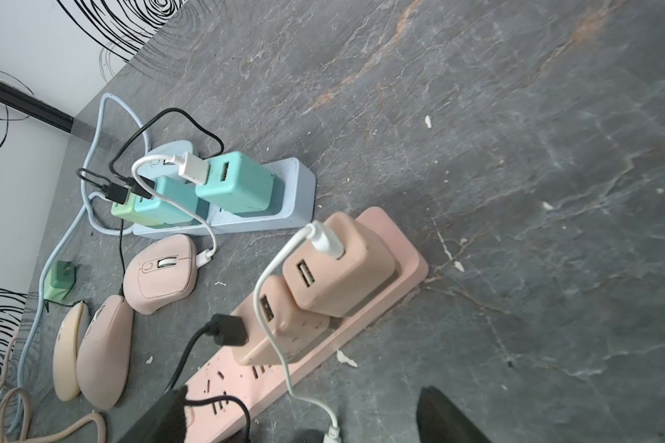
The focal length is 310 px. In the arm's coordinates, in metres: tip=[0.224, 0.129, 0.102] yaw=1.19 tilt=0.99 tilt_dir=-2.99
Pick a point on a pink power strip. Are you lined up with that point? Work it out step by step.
Pink power strip: pixel (255, 385)
Where the gripper would land, going straight down: (412, 380)
Error right in the image ≈ -0.089 m
Error up in the image ≈ -0.007 m
Image right, in the arm's axes = (cos(yaw), sin(yaw)) = (cos(1.19), sin(1.19)) = (0.372, 0.928)
Image up, in the arm's axes = (-sin(yaw), cos(yaw)) = (-0.928, 0.372)
Move = error right × image right + error up × image up = -0.089 × (0.372, 0.928) + (-0.007) × (-0.928, 0.372) = (-0.027, -0.085) m
Target = tip + move = (0.224, 0.129) + (-0.027, -0.085) = (0.197, 0.044) m
Distance to move = √((-0.027)² + (-0.085)²) = 0.089 m
Lined up (within 0.02 m)? 0.089 ≥ 0.02, so no
